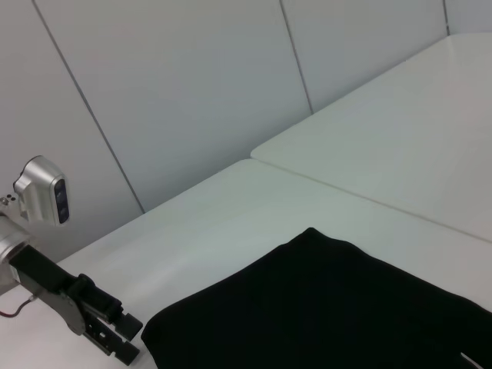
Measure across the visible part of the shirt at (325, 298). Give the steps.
Physical size ≈ 29.3 cm
Edges: (184, 298), (465, 298)
Size in pixels = 465 - 184 = 281 px
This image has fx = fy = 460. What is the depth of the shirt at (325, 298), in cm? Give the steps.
Depth = focal length × physical size / size in pixels = 460 × 29.3 / 281 = 48.0 cm
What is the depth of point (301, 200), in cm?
65.0
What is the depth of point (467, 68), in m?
0.848
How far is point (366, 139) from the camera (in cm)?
74.7
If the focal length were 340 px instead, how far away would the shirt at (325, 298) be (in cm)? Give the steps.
Depth = focal length × physical size / size in pixels = 340 × 29.3 / 281 = 35.5 cm
